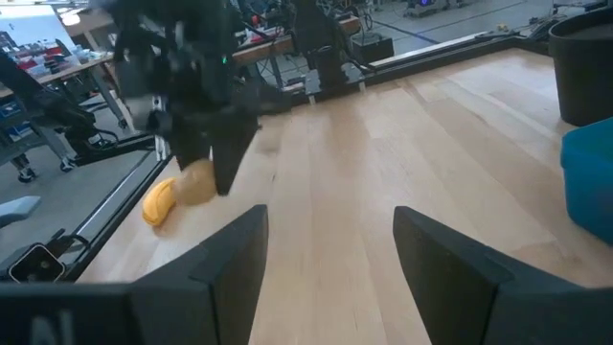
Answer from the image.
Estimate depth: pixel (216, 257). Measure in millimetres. 67 mm
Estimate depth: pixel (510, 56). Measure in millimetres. 577 mm
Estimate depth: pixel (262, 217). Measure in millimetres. 92 mm
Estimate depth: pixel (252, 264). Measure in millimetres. 80 mm
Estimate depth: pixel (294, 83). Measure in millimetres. 754 mm
